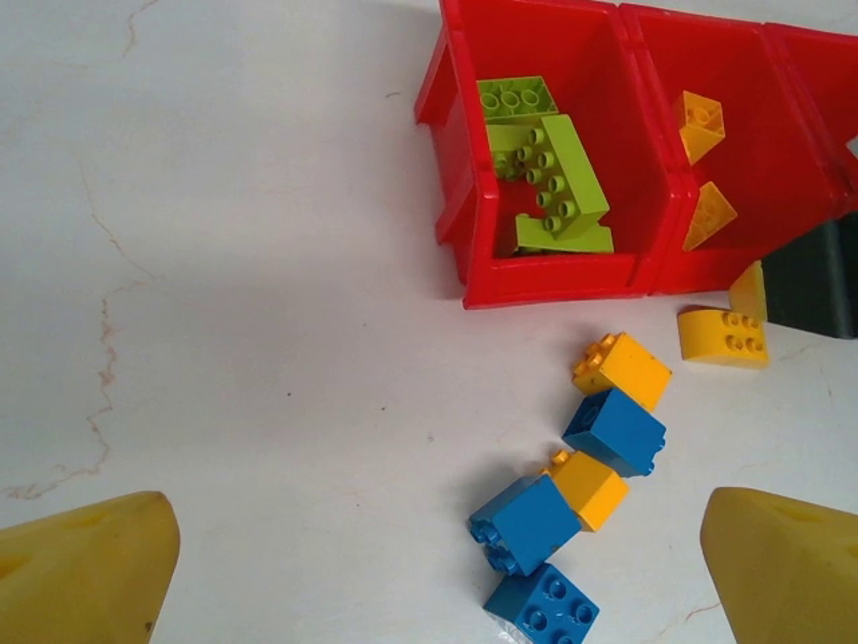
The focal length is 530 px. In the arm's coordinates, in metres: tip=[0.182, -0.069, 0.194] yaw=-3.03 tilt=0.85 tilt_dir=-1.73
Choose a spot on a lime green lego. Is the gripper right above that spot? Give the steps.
Lime green lego: at (514, 101)
Where the gripper would land: (333, 521)
Offset right in the image ≈ 0.099 m
Offset up in the image ≈ 0.253 m
Image right, in the arm's axes = (cos(yaw), sin(yaw)) = (cos(-3.03), sin(-3.03)) = (-0.994, -0.111)
Image up, in the arm's axes = (-sin(yaw), cos(yaw)) = (0.111, -0.994)
Move = offset right × image right + offset up × image up = 0.099 × (-0.994, -0.111) + 0.253 × (0.111, -0.994) = (-0.070, -0.262) m
Target = tip + move = (0.182, -0.069) + (-0.070, -0.262) = (0.112, -0.331) m
Distance to move = √((-0.070)² + (-0.262)²) = 0.271 m
Lined up (within 0.02 m)? 0.271 ≥ 0.02, so no
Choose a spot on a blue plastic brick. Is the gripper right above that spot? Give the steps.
Blue plastic brick: at (528, 519)
Where the gripper would land: (333, 521)
Offset right in the image ≈ 0.089 m
Offset up in the image ≈ -0.001 m
Image right, in the arm's axes = (cos(yaw), sin(yaw)) = (cos(-3.03), sin(-3.03)) = (-0.994, -0.111)
Image up, in the arm's axes = (-sin(yaw), cos(yaw)) = (0.111, -0.994)
Move = offset right × image right + offset up × image up = 0.089 × (-0.994, -0.111) + (-0.001) × (0.111, -0.994) = (-0.089, -0.009) m
Target = tip + move = (0.182, -0.069) + (-0.089, -0.009) = (0.093, -0.078) m
Distance to move = √((-0.089)² + (-0.009)²) = 0.089 m
Lined up (within 0.02 m)? 0.089 ≥ 0.02, so no
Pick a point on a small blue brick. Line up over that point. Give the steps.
Small blue brick: at (540, 607)
Where the gripper would land: (333, 521)
Offset right in the image ≈ 0.089 m
Offset up in the image ≈ -0.037 m
Image right, in the arm's axes = (cos(yaw), sin(yaw)) = (cos(-3.03), sin(-3.03)) = (-0.994, -0.111)
Image up, in the arm's axes = (-sin(yaw), cos(yaw)) = (0.111, -0.994)
Move = offset right × image right + offset up × image up = 0.089 × (-0.994, -0.111) + (-0.037) × (0.111, -0.994) = (-0.093, 0.027) m
Target = tip + move = (0.182, -0.069) + (-0.093, 0.027) = (0.089, -0.042) m
Distance to move = √((-0.093)² + 0.027²) = 0.097 m
Lined up already (within 0.02 m)? 0.097 ≥ 0.02, so no
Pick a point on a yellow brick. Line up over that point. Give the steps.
Yellow brick: at (618, 362)
Where the gripper would land: (333, 521)
Offset right in the image ≈ 0.151 m
Offset up in the image ≈ 0.081 m
Image right, in the arm's axes = (cos(yaw), sin(yaw)) = (cos(-3.03), sin(-3.03)) = (-0.994, -0.111)
Image up, in the arm's axes = (-sin(yaw), cos(yaw)) = (0.111, -0.994)
Move = offset right × image right + offset up × image up = 0.151 × (-0.994, -0.111) + 0.081 × (0.111, -0.994) = (-0.141, -0.097) m
Target = tip + move = (0.182, -0.069) + (-0.141, -0.097) = (0.041, -0.166) m
Distance to move = √((-0.141)² + (-0.097)²) = 0.171 m
Lined up already (within 0.02 m)? 0.171 ≥ 0.02, so no
